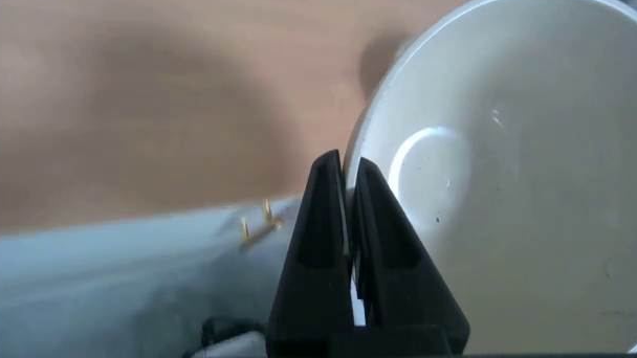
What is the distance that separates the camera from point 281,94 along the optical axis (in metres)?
0.288

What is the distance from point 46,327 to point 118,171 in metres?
0.761

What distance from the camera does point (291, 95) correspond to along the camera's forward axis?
29.2 cm

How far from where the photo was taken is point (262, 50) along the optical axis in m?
0.290

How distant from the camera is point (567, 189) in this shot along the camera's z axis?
16.3cm

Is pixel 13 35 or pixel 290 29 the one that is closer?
pixel 13 35

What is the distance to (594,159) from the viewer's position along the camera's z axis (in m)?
0.155

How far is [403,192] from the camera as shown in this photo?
6.50 inches

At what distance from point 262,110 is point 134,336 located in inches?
30.65

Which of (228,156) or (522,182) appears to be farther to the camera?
(228,156)

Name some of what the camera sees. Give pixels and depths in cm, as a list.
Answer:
- large bowl [510, 188]: 17.1 cm

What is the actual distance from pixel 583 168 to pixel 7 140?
0.994 ft

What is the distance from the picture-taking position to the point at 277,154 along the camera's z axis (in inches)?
10.60

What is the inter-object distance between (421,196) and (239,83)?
0.176 m

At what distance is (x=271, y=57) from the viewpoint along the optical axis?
0.293 metres

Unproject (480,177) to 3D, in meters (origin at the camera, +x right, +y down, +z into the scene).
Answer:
(0.082, -0.001, 0.172)

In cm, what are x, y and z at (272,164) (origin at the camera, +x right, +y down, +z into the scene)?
(-3.5, -1.1, 26.5)

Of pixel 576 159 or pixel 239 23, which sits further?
pixel 239 23
